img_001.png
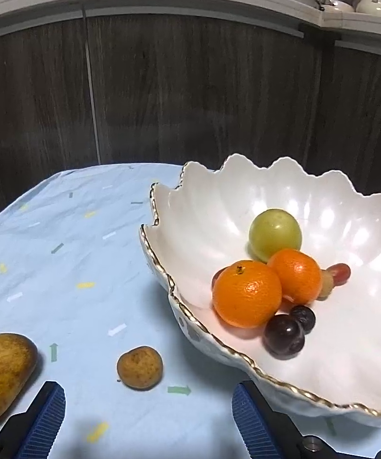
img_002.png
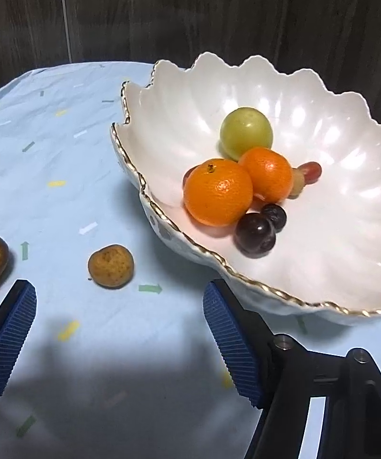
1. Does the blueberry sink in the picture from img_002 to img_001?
Yes.
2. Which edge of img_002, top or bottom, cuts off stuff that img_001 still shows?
Top.
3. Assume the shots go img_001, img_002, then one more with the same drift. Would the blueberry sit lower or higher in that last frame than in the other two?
Higher.
